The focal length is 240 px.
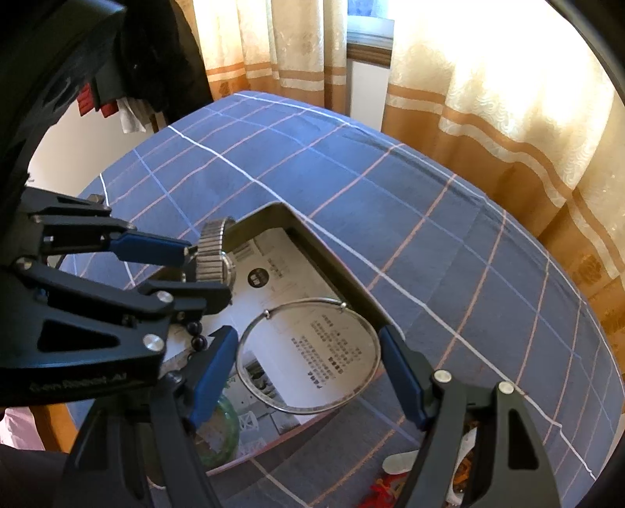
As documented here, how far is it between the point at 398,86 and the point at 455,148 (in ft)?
0.71

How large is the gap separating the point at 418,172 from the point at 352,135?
0.12 meters

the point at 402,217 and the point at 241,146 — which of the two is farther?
the point at 241,146

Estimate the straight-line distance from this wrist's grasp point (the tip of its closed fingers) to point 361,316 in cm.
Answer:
5.8

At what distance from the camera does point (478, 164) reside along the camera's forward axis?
0.45 metres

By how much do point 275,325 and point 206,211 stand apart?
0.509 feet

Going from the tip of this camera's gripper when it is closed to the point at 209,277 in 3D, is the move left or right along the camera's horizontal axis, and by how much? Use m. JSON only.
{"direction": "left", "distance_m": 0.056}

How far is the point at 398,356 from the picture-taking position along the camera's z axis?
0.09m

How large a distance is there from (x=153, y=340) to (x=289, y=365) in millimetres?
124

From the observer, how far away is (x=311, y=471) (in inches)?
4.96

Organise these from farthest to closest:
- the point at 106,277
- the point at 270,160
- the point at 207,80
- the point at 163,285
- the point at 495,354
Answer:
the point at 207,80, the point at 270,160, the point at 106,277, the point at 495,354, the point at 163,285

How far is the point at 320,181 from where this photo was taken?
266mm

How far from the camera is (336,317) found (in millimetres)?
184

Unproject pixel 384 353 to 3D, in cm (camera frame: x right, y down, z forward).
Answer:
(3.7, 4.0, 10.2)

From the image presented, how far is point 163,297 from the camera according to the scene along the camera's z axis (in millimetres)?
83

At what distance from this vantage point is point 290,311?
0.19 meters

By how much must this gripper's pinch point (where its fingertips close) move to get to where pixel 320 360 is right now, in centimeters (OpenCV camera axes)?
(1.0, 3.4, 4.0)

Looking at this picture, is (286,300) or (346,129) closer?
(286,300)

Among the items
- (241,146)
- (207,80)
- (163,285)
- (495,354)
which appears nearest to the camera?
(163,285)

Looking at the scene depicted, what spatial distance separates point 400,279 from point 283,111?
14.16 inches

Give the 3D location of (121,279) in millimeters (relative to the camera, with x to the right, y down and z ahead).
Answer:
(-209, 16, 213)

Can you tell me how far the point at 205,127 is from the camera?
368mm

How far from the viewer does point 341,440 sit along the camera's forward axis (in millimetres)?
138

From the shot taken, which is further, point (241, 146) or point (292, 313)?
point (241, 146)

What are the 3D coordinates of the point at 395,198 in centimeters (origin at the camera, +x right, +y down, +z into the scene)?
(10.0, -7.6, 24.8)

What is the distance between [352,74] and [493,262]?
2.474 ft

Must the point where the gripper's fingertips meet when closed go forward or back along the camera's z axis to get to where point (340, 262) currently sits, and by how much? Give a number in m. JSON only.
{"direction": "forward", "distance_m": 0.030}
